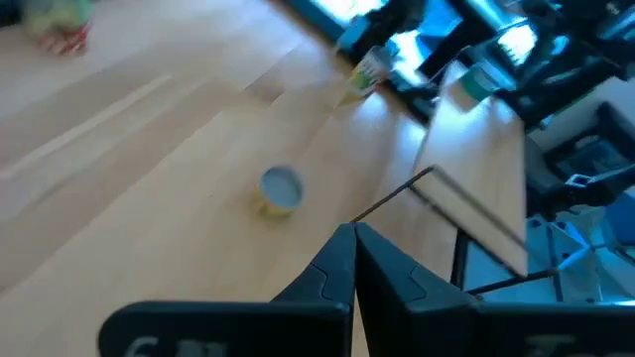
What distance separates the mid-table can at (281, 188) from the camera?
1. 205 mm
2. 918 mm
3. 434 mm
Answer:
3
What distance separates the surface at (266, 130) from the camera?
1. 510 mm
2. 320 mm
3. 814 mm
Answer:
1
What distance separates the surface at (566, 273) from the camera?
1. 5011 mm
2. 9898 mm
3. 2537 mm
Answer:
3
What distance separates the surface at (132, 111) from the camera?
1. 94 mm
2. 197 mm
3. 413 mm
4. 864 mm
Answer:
3
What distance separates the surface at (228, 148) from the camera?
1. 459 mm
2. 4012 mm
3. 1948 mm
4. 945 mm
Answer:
1
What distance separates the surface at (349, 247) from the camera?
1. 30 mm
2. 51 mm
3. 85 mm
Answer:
3
